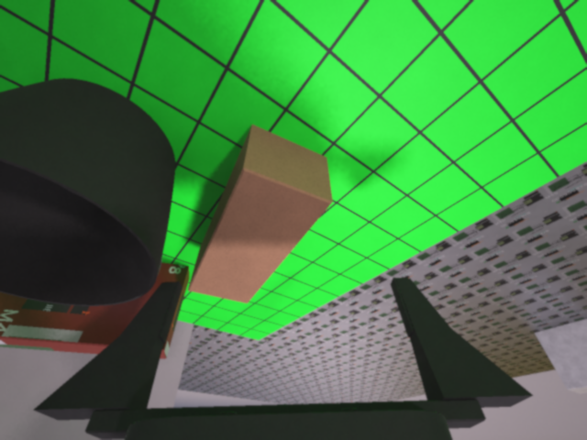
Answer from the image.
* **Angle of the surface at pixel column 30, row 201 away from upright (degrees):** 11
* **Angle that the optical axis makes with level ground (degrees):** 42
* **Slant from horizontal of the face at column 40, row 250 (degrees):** 81
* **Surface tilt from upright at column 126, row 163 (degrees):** 9
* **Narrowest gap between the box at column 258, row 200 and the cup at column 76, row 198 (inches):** 0.8
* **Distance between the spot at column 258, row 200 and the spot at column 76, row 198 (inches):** 4.3
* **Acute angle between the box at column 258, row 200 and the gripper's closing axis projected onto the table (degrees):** 64
